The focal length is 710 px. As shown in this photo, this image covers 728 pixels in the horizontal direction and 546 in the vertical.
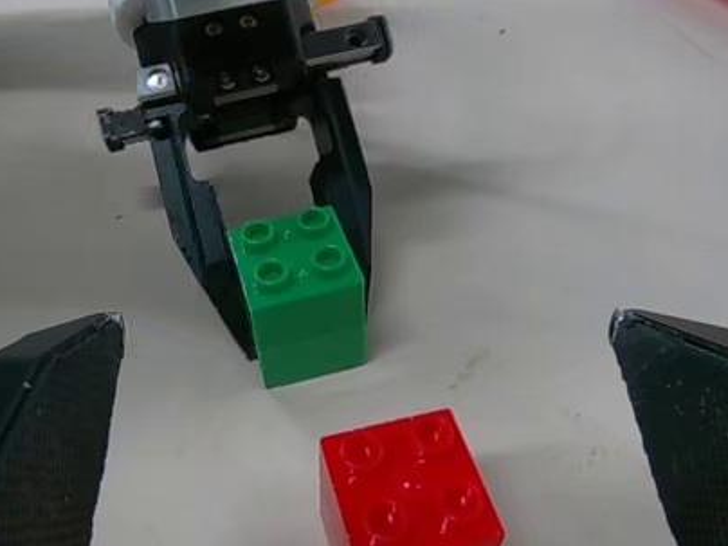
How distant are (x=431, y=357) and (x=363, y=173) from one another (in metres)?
0.06

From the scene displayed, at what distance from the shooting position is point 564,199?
0.27 m

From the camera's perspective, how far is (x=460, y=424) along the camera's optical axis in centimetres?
20.5

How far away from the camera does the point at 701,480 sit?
0.09 m

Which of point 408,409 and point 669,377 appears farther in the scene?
point 408,409

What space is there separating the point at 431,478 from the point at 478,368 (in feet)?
0.22

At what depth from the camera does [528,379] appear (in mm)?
217

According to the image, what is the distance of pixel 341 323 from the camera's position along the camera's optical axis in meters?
0.20

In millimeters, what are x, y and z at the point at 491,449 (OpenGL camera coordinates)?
(35, -49, -200)

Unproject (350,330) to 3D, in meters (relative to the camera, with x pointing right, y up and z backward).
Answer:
(-0.004, -0.016, -0.204)

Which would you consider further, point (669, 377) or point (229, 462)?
point (229, 462)

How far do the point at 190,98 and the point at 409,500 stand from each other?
0.424 feet

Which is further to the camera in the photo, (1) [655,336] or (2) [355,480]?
(2) [355,480]

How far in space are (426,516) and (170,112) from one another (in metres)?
0.14

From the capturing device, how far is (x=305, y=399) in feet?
0.68

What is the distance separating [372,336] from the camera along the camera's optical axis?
0.23m

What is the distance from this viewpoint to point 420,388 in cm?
21.3

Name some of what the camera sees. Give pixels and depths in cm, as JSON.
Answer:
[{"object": "red cube", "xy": [408, 519], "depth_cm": 14.9}]
